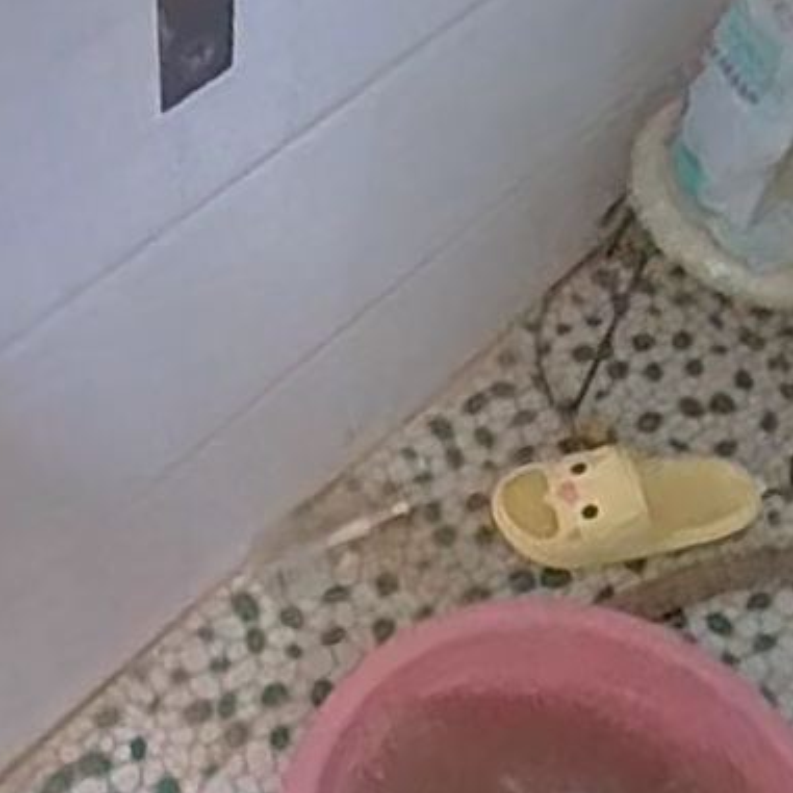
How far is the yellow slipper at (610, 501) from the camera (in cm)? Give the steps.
Edges: (495, 527), (753, 477)
True size across the line of sight ≈ 26.1 cm
Size in the image = √((753 - 495)² + (527 - 477)²) = 263 px
Focal length ≈ 1420 px
Distance = focal length · true size / size in the image = 1420 · 26.1 / 263 = 140.9 cm
